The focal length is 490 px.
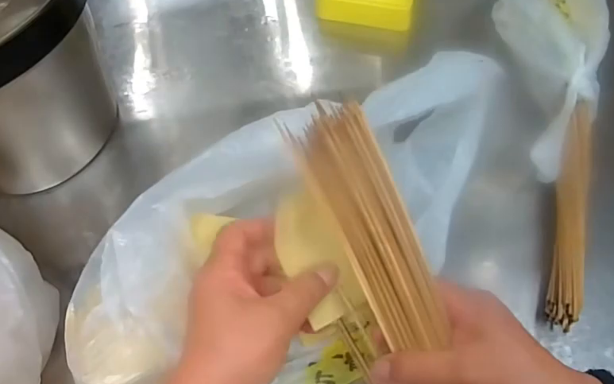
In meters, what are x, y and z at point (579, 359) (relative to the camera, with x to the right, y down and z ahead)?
(0.228, 0.136, 0.337)

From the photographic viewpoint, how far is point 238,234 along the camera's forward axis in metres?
0.300

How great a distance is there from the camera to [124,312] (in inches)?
12.11

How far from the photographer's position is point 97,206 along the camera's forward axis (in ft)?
1.436

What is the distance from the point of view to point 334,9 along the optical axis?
21.97 inches

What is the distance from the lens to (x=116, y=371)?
303mm

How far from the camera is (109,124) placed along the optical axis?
0.474 m

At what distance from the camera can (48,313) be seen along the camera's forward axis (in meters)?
0.335

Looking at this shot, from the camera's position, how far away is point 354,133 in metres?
0.278

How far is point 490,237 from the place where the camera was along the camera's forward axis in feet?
1.440
